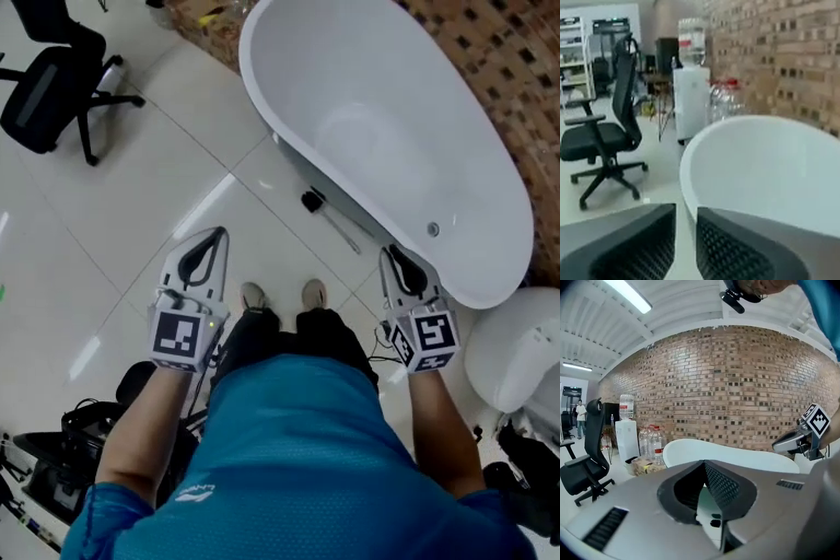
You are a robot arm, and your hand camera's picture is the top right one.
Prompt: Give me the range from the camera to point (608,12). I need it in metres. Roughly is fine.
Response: Approximately 4.0 meters.

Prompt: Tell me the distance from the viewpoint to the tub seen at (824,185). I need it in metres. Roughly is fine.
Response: Approximately 0.8 meters.

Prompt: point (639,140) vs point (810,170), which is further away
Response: Point (639,140).

